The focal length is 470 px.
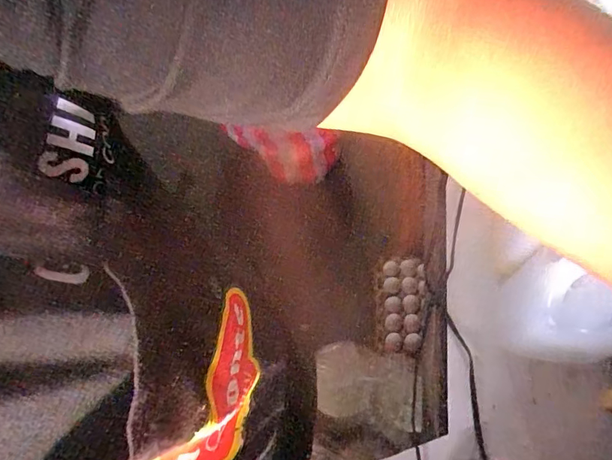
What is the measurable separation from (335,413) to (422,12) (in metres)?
0.672

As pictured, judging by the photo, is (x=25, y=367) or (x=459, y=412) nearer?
(x=25, y=367)

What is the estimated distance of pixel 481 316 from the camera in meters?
0.640

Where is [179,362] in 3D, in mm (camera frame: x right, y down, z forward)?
(-49, 51, 183)

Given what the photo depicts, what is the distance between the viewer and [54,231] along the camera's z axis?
165mm

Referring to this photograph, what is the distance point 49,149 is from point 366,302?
112.3 centimetres

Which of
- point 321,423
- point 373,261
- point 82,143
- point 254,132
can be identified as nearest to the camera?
point 82,143

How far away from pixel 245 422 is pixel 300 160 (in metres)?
1.182

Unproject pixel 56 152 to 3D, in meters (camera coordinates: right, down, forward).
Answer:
(-0.093, -0.029, 0.177)

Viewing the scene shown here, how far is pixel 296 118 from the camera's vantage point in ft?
0.664

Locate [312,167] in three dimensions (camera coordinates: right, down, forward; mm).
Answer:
(18, -186, 1427)

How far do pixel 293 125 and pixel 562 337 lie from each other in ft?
1.437

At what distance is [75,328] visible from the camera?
16.2 centimetres

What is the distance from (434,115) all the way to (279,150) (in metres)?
1.262

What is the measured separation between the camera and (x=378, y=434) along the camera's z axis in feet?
2.268

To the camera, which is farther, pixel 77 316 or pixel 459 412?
pixel 459 412

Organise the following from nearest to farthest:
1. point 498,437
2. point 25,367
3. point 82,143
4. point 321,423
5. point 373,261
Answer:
1. point 25,367
2. point 82,143
3. point 498,437
4. point 321,423
5. point 373,261

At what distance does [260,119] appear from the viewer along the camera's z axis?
205mm

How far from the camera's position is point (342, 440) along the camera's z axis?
0.712m

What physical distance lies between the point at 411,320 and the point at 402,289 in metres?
0.091

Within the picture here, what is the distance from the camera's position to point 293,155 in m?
1.421

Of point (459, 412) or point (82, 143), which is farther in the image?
point (459, 412)

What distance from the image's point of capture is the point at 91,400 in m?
0.170
